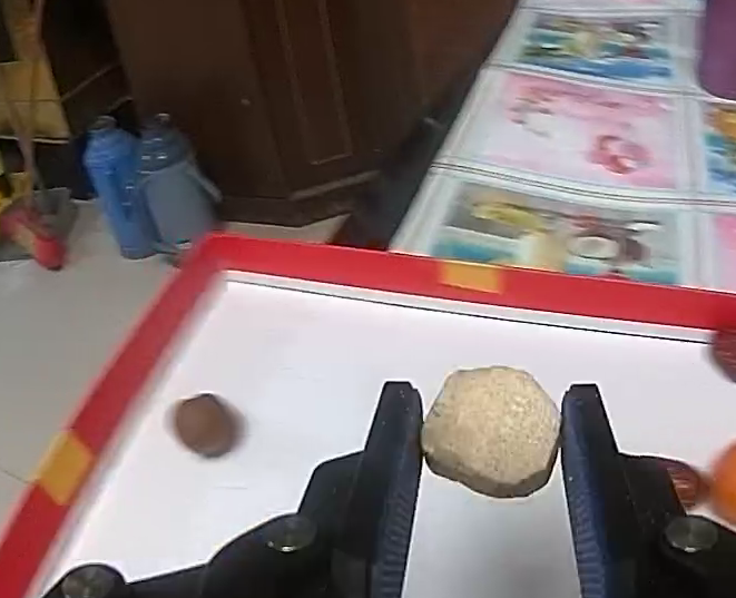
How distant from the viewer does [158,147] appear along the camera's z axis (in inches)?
59.70

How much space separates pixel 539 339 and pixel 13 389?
150.2 cm

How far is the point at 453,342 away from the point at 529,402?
0.562ft

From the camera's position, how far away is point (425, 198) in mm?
377

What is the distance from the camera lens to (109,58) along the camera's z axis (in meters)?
1.956

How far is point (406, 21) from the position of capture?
141.5 centimetres

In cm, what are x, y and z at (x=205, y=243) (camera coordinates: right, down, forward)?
(-7.7, -2.5, 31.9)

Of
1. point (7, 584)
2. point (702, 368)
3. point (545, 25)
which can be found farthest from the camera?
point (545, 25)

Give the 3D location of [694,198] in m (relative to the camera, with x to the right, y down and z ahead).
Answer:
(0.184, -0.055, 0.357)

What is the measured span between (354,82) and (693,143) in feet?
4.121

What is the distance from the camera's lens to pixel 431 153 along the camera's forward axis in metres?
0.423

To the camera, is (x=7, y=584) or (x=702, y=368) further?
(x=702, y=368)

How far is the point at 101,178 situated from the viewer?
1599mm

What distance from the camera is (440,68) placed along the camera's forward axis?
1468 mm

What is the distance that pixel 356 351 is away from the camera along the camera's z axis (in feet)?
0.964

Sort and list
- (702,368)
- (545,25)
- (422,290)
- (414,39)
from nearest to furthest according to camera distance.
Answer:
(702,368), (422,290), (545,25), (414,39)

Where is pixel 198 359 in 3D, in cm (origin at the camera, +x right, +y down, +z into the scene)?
(-7.6, 2.7, 30.1)

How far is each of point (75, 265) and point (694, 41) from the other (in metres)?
1.680

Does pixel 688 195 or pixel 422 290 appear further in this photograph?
pixel 688 195

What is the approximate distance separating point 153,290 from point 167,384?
1.436 m

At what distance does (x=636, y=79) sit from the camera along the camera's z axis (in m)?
0.477

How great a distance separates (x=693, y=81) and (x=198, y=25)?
1235 millimetres

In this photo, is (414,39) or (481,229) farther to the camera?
(414,39)
